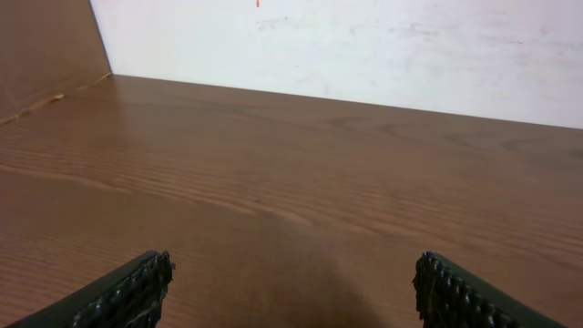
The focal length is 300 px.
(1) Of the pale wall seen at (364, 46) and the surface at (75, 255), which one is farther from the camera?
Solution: The pale wall seen at (364, 46)
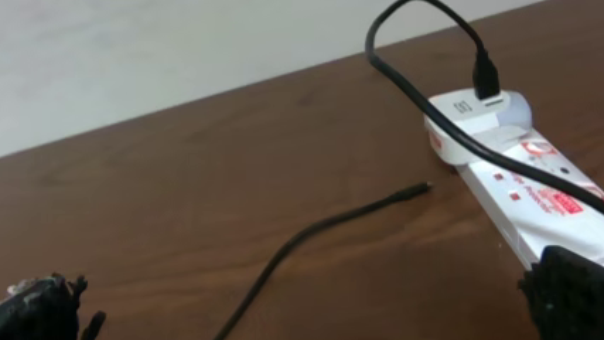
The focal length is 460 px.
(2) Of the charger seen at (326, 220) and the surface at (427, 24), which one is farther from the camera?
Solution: The surface at (427, 24)
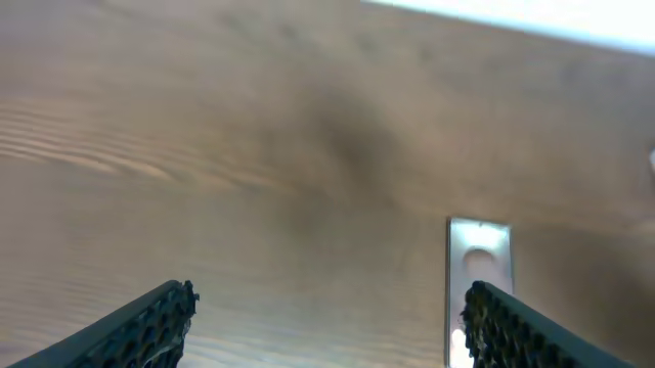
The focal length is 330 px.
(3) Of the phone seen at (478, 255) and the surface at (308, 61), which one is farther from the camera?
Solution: The surface at (308, 61)
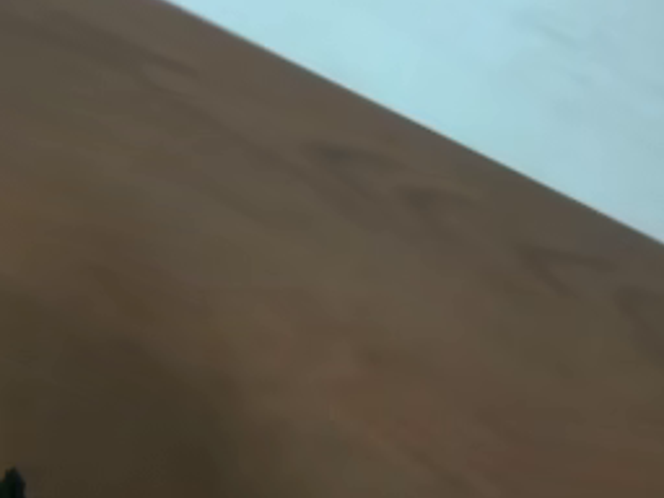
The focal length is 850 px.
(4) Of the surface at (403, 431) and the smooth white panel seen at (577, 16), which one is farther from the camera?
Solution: The smooth white panel seen at (577, 16)
